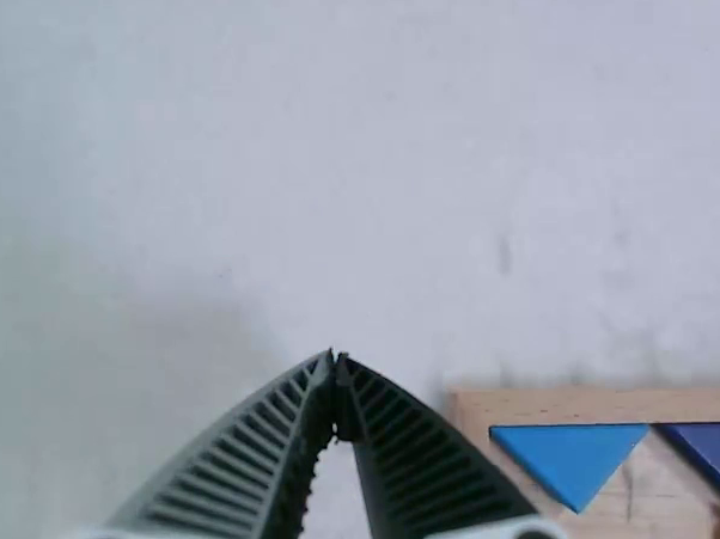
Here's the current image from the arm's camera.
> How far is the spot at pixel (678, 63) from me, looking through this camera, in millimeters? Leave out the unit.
184
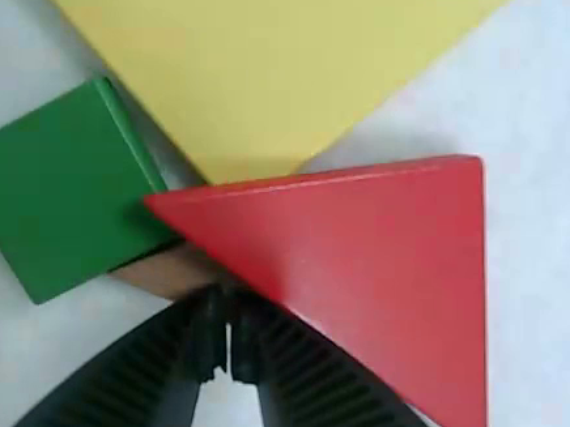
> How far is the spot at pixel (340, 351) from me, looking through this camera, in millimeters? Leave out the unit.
105
